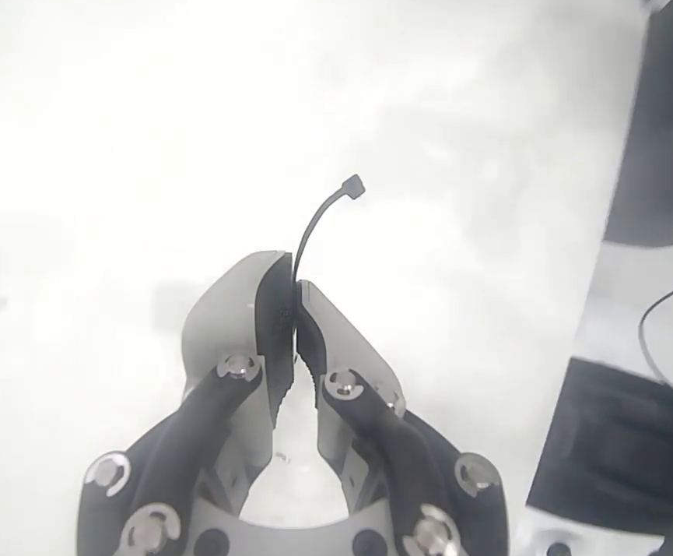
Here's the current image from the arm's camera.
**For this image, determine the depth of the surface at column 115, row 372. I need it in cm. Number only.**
22.3

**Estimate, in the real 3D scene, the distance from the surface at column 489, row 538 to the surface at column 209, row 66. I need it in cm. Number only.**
29.0

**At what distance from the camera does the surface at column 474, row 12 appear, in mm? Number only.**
313

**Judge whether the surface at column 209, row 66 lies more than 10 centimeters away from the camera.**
yes

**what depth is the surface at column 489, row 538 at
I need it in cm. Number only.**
6.7

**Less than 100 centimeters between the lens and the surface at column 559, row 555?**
yes

